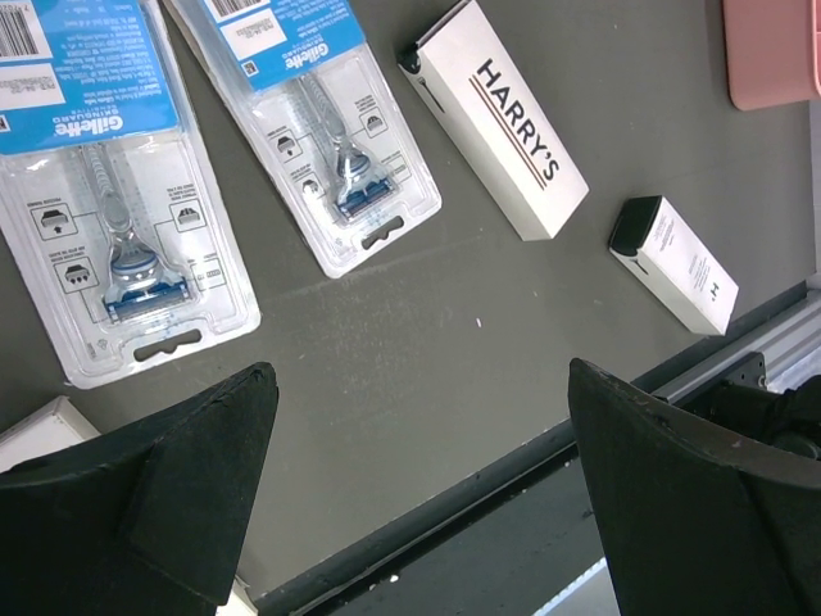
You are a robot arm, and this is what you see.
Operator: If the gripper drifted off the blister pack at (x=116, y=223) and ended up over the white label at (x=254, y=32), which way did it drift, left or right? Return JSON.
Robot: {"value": "right"}
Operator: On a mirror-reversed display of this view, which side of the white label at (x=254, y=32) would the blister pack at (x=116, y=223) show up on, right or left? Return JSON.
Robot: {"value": "right"}
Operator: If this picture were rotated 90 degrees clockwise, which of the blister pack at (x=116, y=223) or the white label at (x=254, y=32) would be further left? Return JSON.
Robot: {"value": "the blister pack"}
